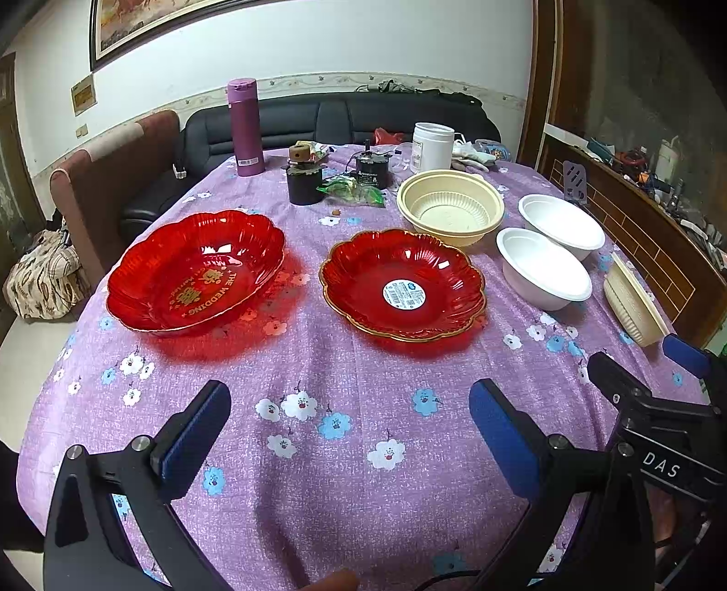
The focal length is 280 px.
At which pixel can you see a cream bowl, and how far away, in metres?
(450, 206), 0.403 metres

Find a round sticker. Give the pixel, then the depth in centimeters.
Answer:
(402, 284), 29.6 centimeters

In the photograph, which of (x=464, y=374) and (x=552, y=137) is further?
(x=552, y=137)

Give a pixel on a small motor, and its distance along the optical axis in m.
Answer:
(372, 171), 0.450 m

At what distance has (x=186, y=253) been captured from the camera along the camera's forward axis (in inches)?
11.71

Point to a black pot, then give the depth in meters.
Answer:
[305, 183], 0.402 meters

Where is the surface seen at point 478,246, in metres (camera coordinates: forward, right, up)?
(0.346, 0.150, 0.064)

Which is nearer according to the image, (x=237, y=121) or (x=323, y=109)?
(x=237, y=121)

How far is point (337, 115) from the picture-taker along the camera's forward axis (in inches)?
49.91

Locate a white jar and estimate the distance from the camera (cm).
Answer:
(431, 147), 48.4 cm

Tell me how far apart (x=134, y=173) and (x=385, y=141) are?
1270 mm

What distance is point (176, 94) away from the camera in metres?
1.186

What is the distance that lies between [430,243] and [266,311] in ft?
0.636

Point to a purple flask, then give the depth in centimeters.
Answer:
(246, 128), 47.1 centimeters

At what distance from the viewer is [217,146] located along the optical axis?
1276mm

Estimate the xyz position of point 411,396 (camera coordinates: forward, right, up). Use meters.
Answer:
(0.206, 0.037, -0.077)

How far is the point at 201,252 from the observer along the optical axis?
0.307 metres

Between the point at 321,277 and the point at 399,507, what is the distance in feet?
0.664

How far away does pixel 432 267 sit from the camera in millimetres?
308

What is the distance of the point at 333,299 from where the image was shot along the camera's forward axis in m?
0.244

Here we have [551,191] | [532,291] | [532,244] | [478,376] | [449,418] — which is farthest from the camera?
[551,191]

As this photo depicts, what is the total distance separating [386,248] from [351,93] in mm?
1458

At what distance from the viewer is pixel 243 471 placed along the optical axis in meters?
0.148
